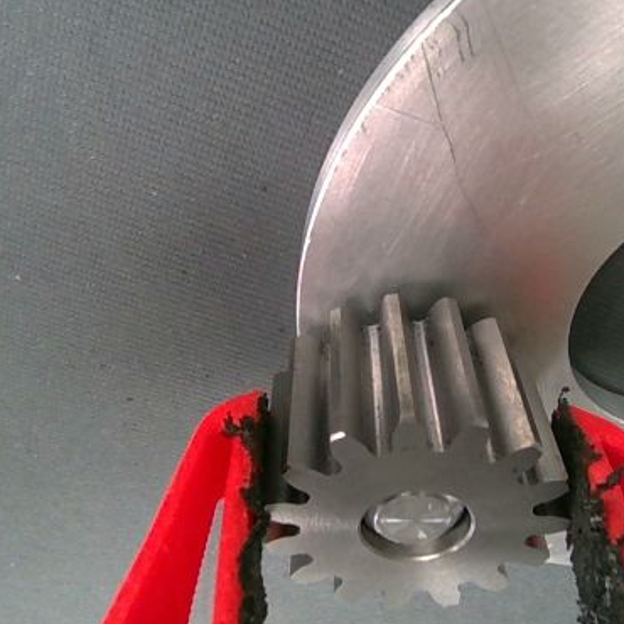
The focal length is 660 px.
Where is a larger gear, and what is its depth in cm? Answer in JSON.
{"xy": [419, 454], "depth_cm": 8.0}
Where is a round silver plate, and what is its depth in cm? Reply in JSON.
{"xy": [613, 69], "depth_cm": 8.3}
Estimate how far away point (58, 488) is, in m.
0.137
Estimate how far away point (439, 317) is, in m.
0.096
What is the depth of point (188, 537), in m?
0.073
